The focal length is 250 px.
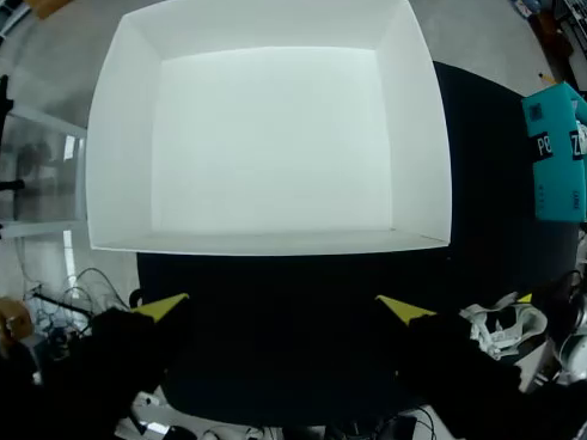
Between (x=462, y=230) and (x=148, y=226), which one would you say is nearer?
(x=148, y=226)

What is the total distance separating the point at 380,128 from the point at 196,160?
27.9 cm

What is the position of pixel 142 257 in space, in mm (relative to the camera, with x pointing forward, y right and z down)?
(346, -238, 62)

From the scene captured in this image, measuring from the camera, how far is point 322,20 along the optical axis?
0.276 meters

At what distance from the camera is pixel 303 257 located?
1.172 ft

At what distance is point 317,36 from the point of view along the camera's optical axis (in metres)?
0.312

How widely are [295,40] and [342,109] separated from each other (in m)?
0.136

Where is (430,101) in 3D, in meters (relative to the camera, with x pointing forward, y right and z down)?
(0.223, 0.153, -0.128)

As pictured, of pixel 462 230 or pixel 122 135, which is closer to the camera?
pixel 122 135

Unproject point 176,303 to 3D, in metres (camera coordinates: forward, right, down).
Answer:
(0.087, -0.045, 0.033)

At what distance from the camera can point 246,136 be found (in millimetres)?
340

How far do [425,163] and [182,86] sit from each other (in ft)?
1.196

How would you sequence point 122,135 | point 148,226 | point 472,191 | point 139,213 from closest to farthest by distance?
point 122,135 → point 139,213 → point 148,226 → point 472,191

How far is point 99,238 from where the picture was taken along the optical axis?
21.5cm

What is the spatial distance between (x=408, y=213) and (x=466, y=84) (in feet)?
1.068

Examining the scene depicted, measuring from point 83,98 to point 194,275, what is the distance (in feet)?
5.488

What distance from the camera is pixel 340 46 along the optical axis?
1.091 ft

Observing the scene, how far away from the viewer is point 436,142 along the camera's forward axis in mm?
228

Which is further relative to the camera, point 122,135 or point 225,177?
point 225,177

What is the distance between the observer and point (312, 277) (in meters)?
0.359

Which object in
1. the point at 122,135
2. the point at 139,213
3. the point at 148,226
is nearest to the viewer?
the point at 122,135

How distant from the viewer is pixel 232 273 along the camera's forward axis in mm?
354

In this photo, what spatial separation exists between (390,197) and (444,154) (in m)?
0.143
